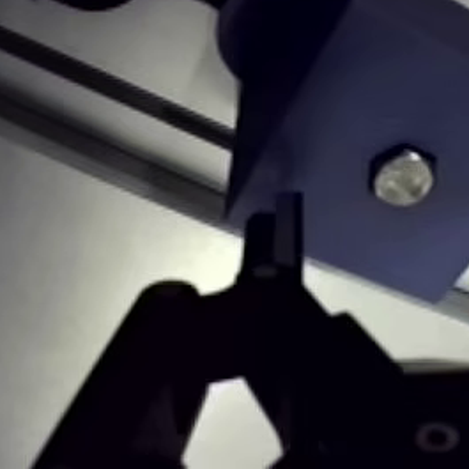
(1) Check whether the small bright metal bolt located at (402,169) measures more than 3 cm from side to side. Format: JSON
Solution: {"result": false}
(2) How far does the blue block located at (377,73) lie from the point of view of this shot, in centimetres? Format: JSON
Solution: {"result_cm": 17.1}
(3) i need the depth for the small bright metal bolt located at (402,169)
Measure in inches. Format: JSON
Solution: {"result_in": 7.1}
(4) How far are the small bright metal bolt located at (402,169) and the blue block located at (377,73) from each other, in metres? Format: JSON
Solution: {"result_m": 0.028}
